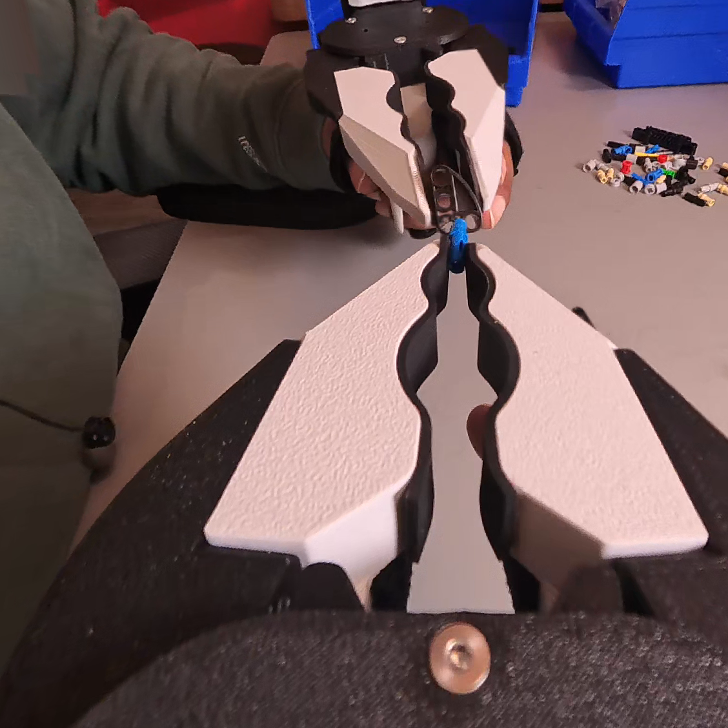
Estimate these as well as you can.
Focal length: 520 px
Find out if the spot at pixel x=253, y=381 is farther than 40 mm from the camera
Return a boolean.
True
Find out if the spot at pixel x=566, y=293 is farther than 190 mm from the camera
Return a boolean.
True
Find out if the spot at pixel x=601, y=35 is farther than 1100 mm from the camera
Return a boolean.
False
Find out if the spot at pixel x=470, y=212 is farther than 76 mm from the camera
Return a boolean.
True
